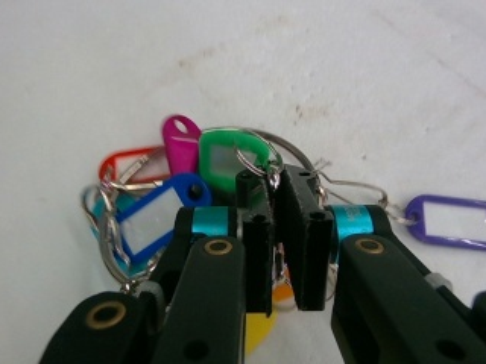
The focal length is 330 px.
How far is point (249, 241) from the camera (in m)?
0.082
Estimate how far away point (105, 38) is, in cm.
20.4
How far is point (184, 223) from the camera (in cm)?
8.8
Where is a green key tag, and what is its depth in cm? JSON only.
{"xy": [214, 140], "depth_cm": 12.2}
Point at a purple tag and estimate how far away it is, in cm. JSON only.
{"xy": [462, 223], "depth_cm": 14.1}
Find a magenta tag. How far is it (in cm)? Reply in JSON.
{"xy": [181, 147], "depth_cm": 13.8}
